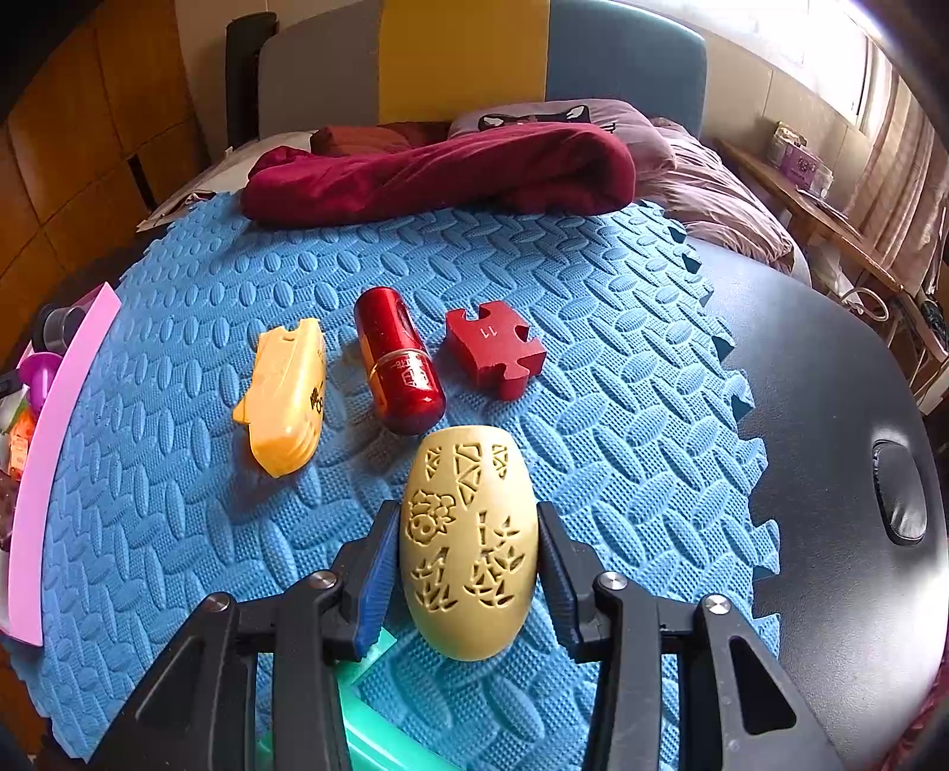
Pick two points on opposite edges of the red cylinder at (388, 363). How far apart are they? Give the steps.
Physical size ≈ 2.5 cm
Opposite edges: (366, 372), (425, 349)
Size in pixels = √((425 − 366)² + (372 − 349)²) = 63 px
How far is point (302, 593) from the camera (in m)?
0.070
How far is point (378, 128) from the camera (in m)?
0.480
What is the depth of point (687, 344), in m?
0.179
